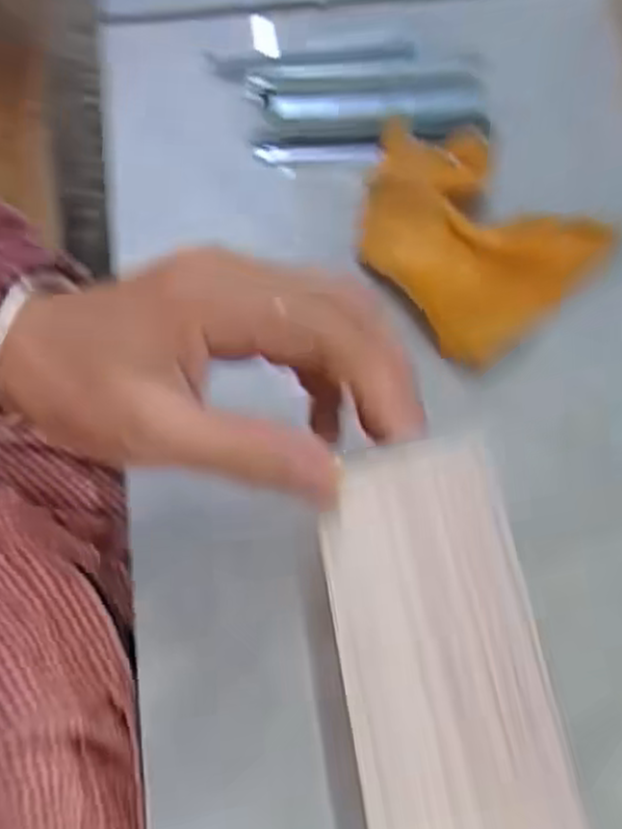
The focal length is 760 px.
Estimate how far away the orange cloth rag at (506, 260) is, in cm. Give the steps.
Edges: (384, 128), (590, 273)
Actual size: about 12.5 cm
Size in pixels = sqrt((590 - 384)^2 + (273 - 128)^2) = 252 px
Distance = focal length * actual size / size in pixels = 760 * 12.5 / 252 = 37.7 cm
